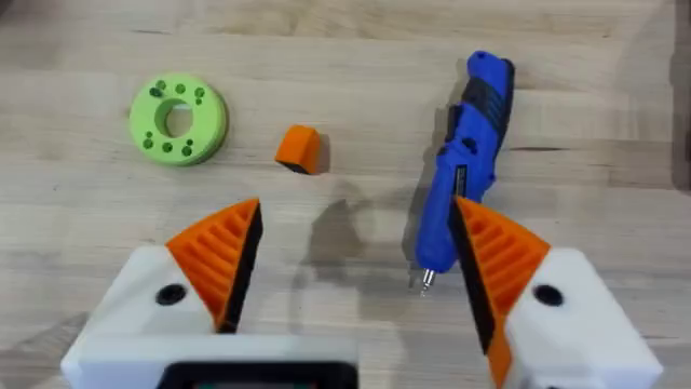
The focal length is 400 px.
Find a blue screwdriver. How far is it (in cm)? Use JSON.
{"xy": [478, 117], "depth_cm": 34.9}
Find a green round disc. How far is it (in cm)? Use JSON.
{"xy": [174, 90], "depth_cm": 37.7}
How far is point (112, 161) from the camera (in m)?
0.397
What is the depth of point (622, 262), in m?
0.373
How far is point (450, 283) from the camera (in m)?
0.377
